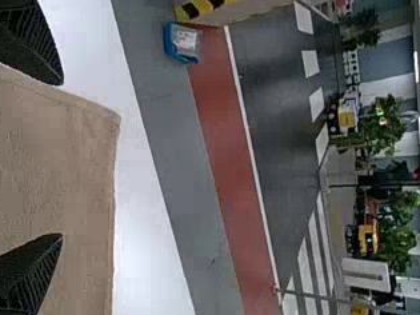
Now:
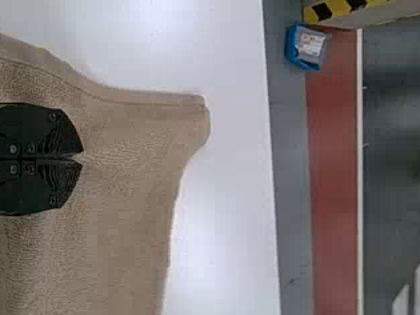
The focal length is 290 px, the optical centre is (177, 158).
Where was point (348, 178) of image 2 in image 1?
[242, 156]
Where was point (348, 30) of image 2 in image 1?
[216, 27]
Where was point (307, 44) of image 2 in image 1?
[183, 40]
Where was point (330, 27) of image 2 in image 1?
[200, 24]
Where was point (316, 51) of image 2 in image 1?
[192, 46]
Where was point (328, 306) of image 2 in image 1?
[248, 274]
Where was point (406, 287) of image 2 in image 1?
[303, 241]
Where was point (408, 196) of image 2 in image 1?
[291, 164]
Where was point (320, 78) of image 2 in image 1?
[200, 69]
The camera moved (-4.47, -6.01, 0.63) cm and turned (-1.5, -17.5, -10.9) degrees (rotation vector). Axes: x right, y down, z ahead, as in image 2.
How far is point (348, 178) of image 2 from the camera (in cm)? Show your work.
In image 1: (242, 156)
Lens distortion: small
With the camera's turn undone = (242, 156) rotated by (1.5, 17.5, 10.9) degrees = (345, 171)
Disparity in y = 171 − 178 = -7 px, too small to triangulate
Depth by eye ≈ 247.5 cm
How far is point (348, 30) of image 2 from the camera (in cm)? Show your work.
In image 1: (216, 27)
Lens distortion: small
With the camera's turn undone = (216, 27) rotated by (1.5, 17.5, 10.9) degrees = (343, 23)
Disparity in y = 23 − 30 = -7 px, too small to triangulate
Depth by eye ≈ 228.9 cm
